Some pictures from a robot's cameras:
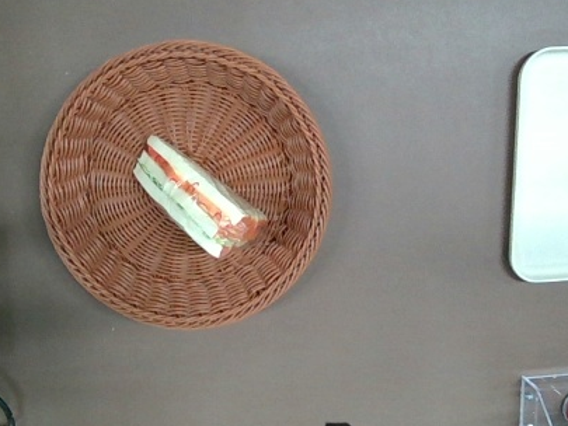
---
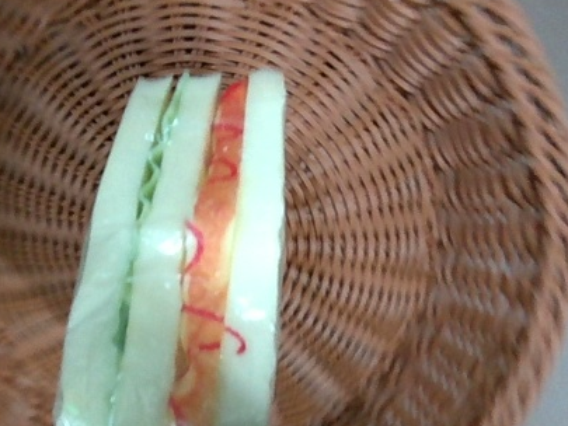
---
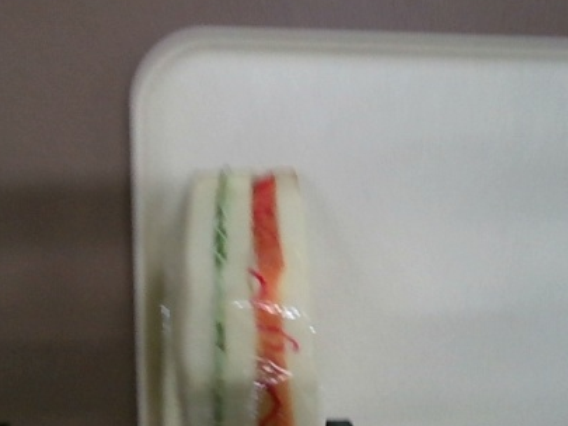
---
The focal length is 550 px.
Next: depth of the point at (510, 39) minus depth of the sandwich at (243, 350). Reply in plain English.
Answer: Along the optical axis, the point at (510, 39) is offset behind the sandwich at (243, 350) by 3.5 inches.
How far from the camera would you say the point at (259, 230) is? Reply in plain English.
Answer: From the lens, the point at (259, 230) is about 8.0 inches away.
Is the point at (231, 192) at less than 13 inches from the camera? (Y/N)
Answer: Y.
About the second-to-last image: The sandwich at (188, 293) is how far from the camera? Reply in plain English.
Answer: The sandwich at (188, 293) lies at roughly 4.6 inches from the camera.
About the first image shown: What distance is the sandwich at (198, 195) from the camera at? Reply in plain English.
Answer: The camera is separated from the sandwich at (198, 195) by 20.6 inches.
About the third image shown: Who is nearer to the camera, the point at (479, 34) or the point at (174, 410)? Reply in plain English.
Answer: Out of the point at (479, 34) and the point at (174, 410), closest to the camera is the point at (174, 410).
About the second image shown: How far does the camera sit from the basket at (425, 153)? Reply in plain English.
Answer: The z-distance from the camera to the basket at (425, 153) is 9.6 inches.
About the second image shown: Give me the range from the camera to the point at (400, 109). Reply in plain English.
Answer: Along the camera's viewing axis, the point at (400, 109) is 9.5 inches out.
